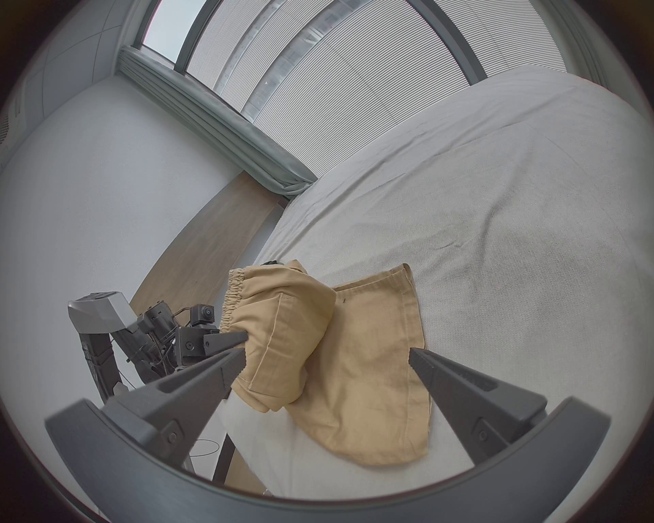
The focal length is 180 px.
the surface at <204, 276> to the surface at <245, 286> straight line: 0.904 m.
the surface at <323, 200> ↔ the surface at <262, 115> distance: 0.922 m.
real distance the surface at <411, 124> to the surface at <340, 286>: 0.879 m.
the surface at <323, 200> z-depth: 0.821 m.
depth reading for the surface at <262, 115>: 1.025 m.
